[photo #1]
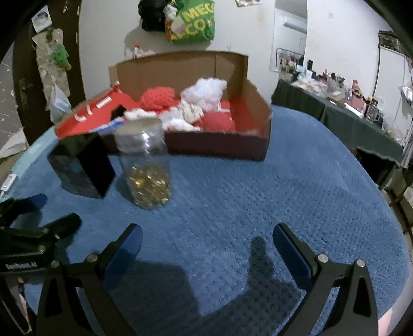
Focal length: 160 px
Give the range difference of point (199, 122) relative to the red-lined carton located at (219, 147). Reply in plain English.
66 millimetres farther.
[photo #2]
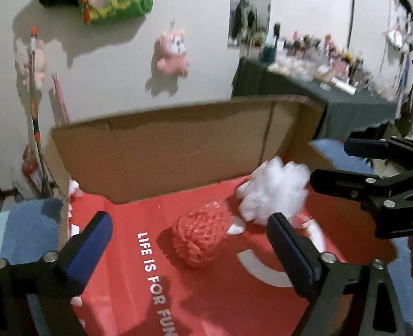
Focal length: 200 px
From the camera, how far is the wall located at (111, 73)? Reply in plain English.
Depth: 881 millimetres.
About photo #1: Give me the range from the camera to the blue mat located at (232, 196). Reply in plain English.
It's 159 millimetres away.
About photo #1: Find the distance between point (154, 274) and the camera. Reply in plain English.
100 millimetres, roughly.
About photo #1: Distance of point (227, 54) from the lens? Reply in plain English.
Depth: 292 millimetres.
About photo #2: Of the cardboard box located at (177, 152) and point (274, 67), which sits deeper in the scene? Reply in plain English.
That's point (274, 67).
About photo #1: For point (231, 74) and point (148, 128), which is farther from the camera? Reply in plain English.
Point (231, 74), I'd say.
